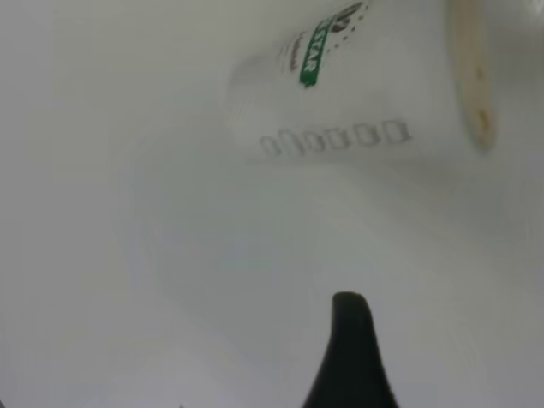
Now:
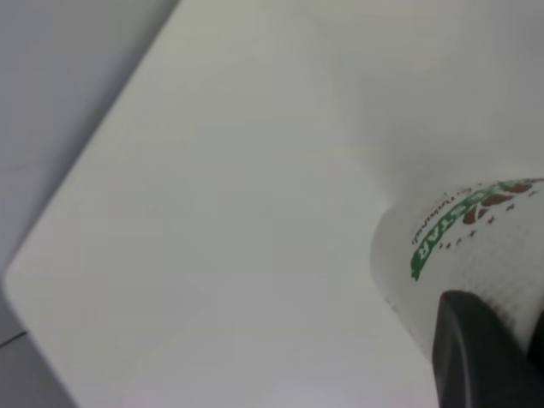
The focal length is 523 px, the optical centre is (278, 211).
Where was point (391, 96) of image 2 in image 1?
out of view
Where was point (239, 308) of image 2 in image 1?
[71, 192]
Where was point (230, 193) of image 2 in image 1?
[67, 73]
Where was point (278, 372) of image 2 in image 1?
[105, 255]
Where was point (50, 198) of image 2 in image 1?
out of view
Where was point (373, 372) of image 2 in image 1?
[188, 253]
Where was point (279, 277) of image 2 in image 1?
[109, 161]
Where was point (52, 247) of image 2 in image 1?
out of view
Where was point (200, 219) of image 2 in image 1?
[37, 99]
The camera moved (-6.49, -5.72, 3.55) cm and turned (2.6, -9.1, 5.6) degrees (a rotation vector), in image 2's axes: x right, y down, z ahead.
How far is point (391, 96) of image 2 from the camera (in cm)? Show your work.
In image 1: out of view, so can't triangulate
Depth ≈ 30.1 cm
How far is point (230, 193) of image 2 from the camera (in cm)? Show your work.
In image 1: (67, 73)
Lens distortion: small
Corrected for the turn = (67, 73) rotated by (-2.6, 9.1, -5.6) degrees = (150, 120)
Disparity in x = 150 - 230 = -80 px
Pixels from centre = 150 - 278 = -128 px
Depth = (focal length × move right - pixels from centre × move ahead) / disparity = (523 × (-6.49) - (-128) × 3.55) / (-80) = (-3394.27 - (-454.4)) / (-80) = -2939.87 / (-80) = 36.7 cm
